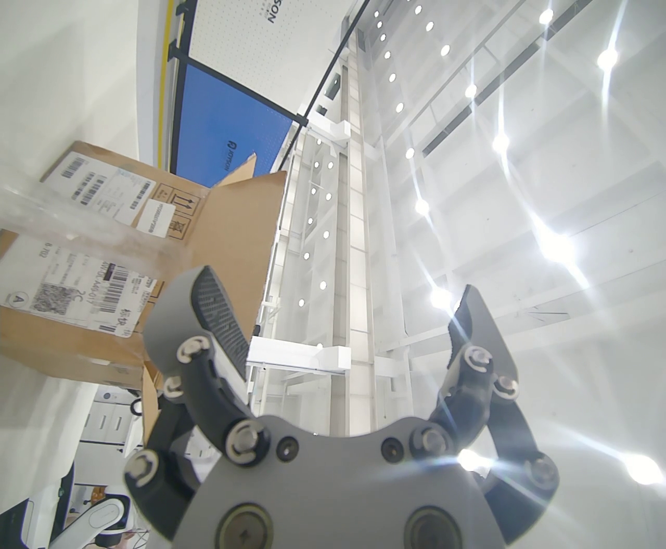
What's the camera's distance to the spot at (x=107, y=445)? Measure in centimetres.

213.0 centimetres

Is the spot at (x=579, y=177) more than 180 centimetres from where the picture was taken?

yes

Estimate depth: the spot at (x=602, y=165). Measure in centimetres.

274.7 centimetres

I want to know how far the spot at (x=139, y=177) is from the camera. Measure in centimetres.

28.5 centimetres

